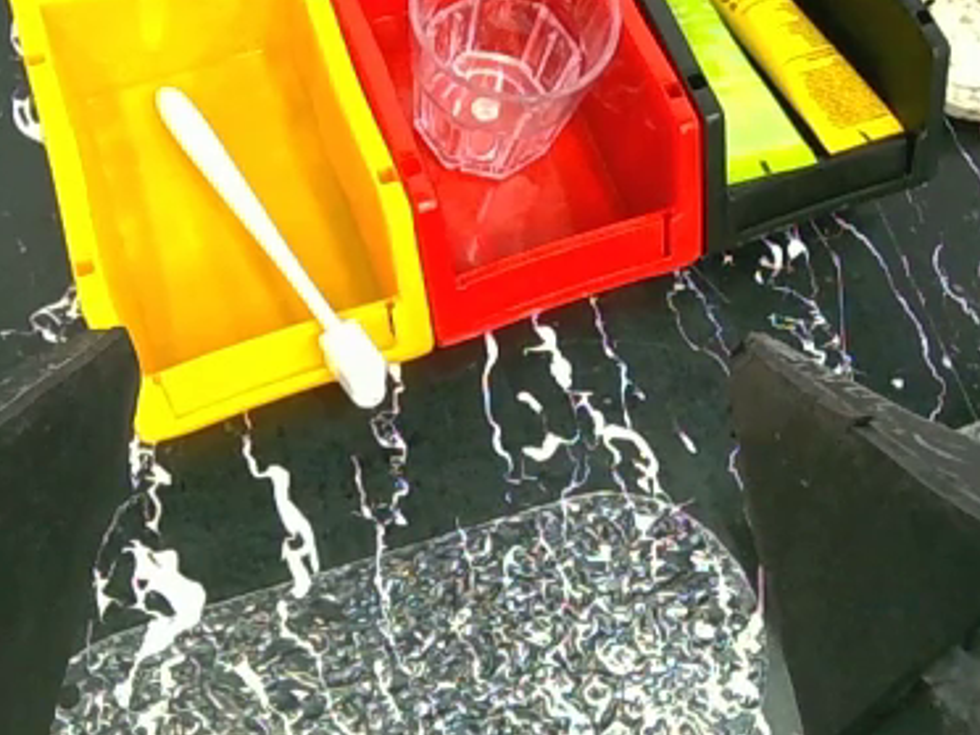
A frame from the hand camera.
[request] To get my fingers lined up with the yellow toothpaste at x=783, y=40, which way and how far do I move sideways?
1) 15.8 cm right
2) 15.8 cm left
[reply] 1)
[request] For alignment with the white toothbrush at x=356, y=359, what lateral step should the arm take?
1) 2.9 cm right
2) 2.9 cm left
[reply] 2)
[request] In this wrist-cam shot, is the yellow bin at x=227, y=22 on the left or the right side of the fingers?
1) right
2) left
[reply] 2)
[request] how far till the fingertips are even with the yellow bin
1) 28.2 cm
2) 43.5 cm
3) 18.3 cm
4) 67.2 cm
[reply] 1)
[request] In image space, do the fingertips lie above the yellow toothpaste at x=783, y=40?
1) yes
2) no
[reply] 2)
